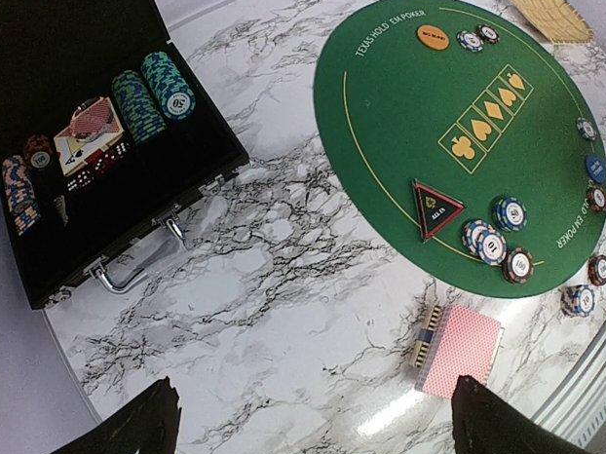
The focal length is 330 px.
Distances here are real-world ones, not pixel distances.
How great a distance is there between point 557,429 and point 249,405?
39.3cm

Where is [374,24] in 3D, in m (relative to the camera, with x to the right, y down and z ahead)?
(0.101, -0.291, 0.404)

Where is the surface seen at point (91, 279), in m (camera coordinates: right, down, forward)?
(-0.238, 0.058, 0.314)

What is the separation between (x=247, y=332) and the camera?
308 mm

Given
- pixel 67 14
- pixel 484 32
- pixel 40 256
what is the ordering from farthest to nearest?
pixel 484 32 > pixel 40 256 > pixel 67 14

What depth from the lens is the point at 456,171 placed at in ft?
1.152

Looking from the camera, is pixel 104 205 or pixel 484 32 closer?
pixel 104 205

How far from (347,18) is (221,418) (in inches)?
20.66

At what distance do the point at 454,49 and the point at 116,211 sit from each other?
49.5cm

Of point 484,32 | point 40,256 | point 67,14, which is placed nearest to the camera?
point 67,14

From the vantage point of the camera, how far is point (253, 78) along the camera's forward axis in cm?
37.5

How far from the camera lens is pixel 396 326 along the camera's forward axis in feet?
1.023

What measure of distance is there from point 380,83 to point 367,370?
1.091 feet

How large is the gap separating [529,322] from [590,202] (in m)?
0.213

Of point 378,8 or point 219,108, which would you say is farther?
point 378,8

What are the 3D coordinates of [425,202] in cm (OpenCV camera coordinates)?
(13.2, -2.7, 33.8)

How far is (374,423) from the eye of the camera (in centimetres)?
28.8

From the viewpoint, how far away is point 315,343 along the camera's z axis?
30.7 centimetres

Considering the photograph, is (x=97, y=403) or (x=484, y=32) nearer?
(x=97, y=403)

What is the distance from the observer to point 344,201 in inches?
13.42

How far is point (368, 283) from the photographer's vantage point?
0.322m

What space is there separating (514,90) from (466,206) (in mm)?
225

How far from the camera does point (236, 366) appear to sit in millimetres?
299
